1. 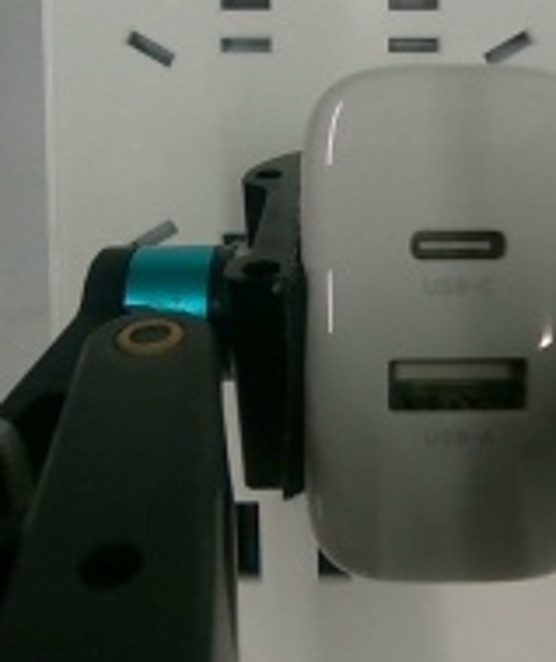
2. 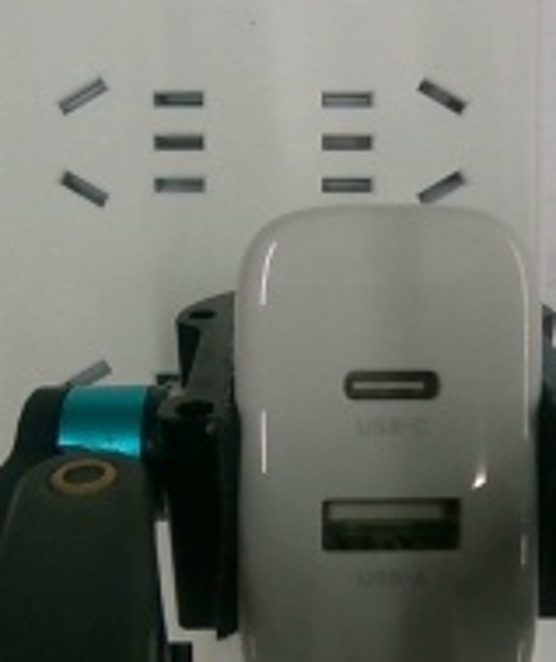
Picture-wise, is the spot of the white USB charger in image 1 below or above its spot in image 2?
Above.

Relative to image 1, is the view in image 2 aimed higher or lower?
Higher.

